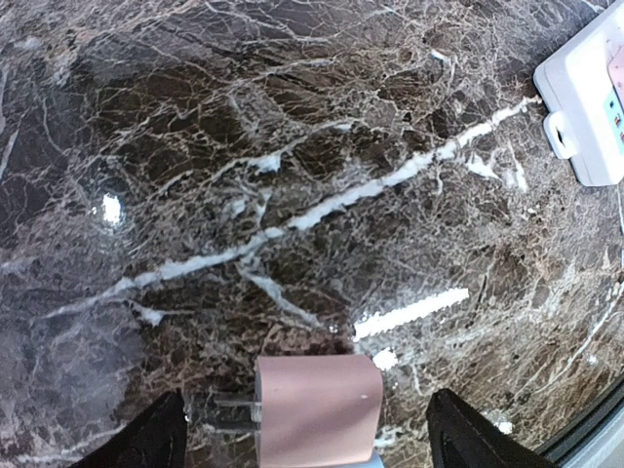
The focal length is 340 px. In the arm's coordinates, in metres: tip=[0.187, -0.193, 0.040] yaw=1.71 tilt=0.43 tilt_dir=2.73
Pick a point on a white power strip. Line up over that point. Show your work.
White power strip: at (572, 80)
Going straight down, the gripper lands at: (307, 402)
Offset right in the image ≈ 0.141 m
Offset up in the image ≈ 0.128 m
Image right, in the arm's axes = (cos(yaw), sin(yaw)) = (cos(1.71), sin(1.71)) = (-0.139, 0.990)
Image up, in the arm's axes = (-sin(yaw), cos(yaw)) = (-0.990, -0.139)
Move = offset right × image right + offset up × image up = 0.141 × (-0.139, 0.990) + 0.128 × (-0.990, -0.139) = (-0.146, 0.122) m
Goal = tip + move = (0.187, -0.193) + (-0.146, 0.122) = (0.041, -0.071) m
Length of the move = √((-0.146)² + 0.122²) = 0.190 m
Lined up to begin with (within 0.02 m)? 0.190 ≥ 0.02, so no
